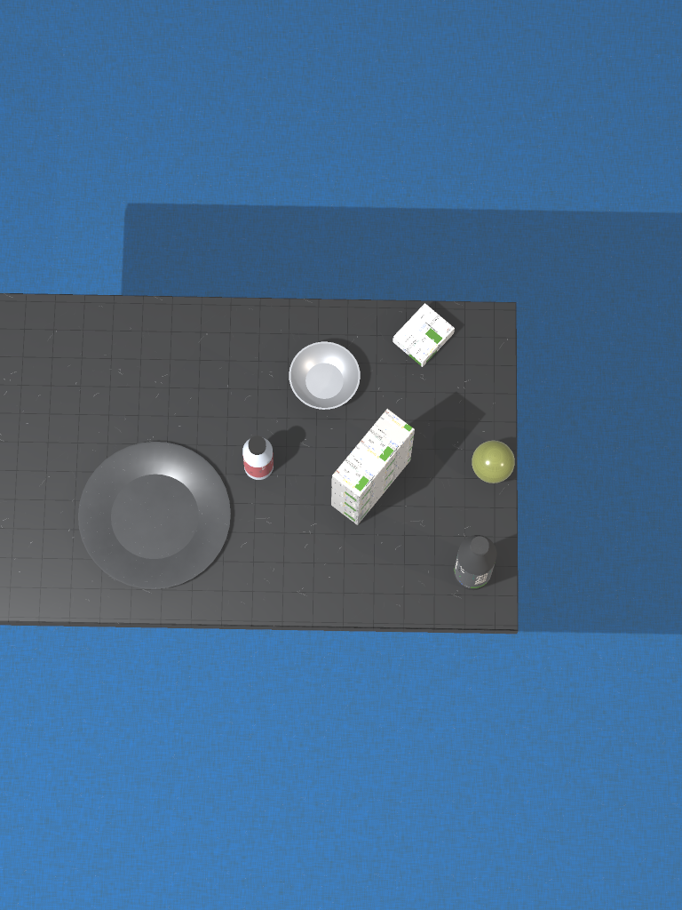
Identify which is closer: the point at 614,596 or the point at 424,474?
the point at 424,474

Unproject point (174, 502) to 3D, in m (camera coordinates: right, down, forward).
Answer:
(-0.286, 0.082, 4.114)

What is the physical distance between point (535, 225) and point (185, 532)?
150.5cm

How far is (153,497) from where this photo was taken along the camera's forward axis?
411.6cm

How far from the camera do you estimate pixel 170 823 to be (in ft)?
16.072

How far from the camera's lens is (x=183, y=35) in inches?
212.19

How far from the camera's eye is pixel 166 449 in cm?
413.0

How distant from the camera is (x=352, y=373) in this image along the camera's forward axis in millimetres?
4166

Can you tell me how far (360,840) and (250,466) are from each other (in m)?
1.151

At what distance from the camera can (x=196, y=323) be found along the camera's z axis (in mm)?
4209

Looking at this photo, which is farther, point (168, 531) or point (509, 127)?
point (509, 127)

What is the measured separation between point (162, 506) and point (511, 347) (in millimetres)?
673

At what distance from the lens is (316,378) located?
13.710 feet

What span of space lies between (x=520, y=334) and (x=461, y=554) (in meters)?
1.331

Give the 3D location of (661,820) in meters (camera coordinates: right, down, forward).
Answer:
(0.657, 0.749, 4.910)

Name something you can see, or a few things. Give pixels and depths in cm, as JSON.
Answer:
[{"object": "bottle", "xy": [475, 562], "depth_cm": 393.5}, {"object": "ball", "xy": [493, 461], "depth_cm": 406.9}]

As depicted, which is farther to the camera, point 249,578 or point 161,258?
point 161,258

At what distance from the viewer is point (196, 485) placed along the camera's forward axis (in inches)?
162.13
